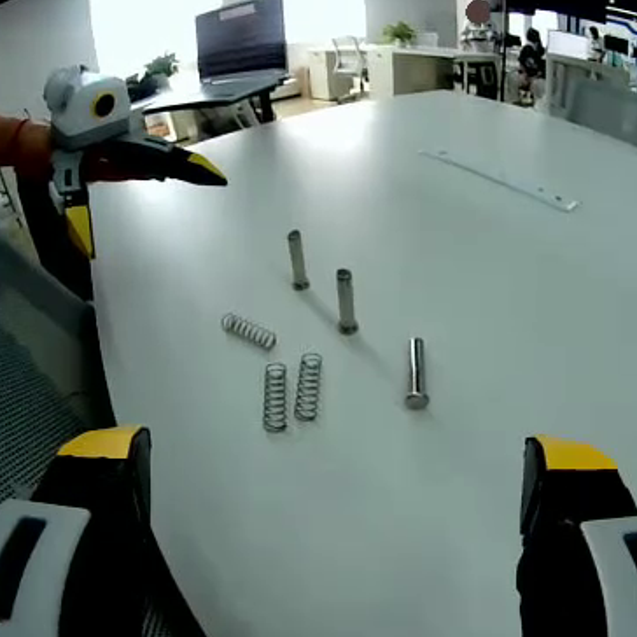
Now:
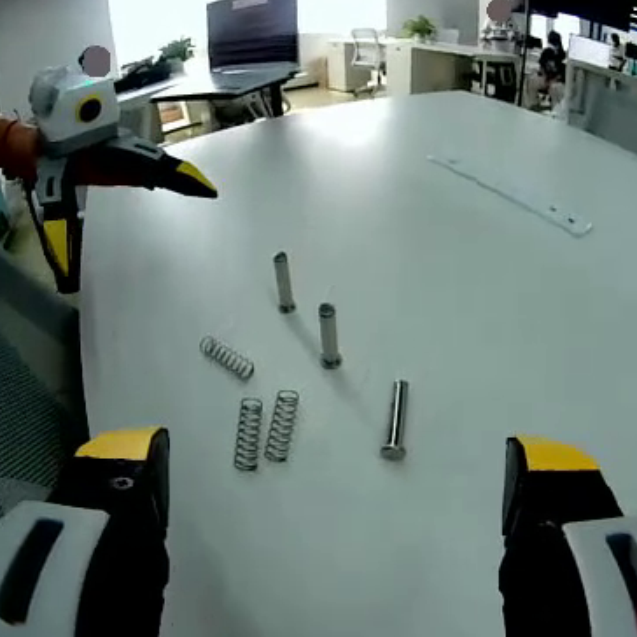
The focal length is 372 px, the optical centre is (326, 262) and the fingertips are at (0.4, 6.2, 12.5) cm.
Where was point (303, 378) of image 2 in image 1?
[323, 345]
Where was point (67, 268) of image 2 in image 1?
[90, 250]
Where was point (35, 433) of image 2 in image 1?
[53, 417]
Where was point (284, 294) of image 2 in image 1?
[298, 272]
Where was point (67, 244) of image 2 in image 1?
[89, 228]
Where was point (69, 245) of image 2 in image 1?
[90, 228]
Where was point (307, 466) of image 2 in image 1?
[333, 423]
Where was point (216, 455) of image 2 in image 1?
[244, 420]
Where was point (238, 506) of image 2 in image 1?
[269, 466]
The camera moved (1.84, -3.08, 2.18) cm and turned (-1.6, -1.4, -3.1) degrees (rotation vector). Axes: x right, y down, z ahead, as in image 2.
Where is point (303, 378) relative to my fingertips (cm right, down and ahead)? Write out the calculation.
Match in image 1: (323, 345)
Lens distortion: too large to triangulate
Depth ≈ 27.4 cm
Right of the camera ≈ -1.7 cm
Down from the camera ≈ 8.9 cm
Offset = (right, down, depth) - fingertips = (-1.7, 8.9, 27.4) - (0.4, 6.2, 12.5) = (-2.1, 2.7, 14.9) cm
Would closing now pinch that exact spot? no
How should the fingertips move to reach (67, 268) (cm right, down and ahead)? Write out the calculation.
Match in image 1: (90, 250)
Lens distortion: too large to triangulate
Depth ≈ 24.5 cm
Right of the camera ≈ -20.7 cm
Down from the camera ≈ 0.5 cm
Offset = (right, down, depth) - fingertips = (-20.7, 0.5, 24.5) - (0.4, 6.2, 12.5) = (-21.1, -5.7, 12.0) cm
Would closing now pinch that exact spot? no
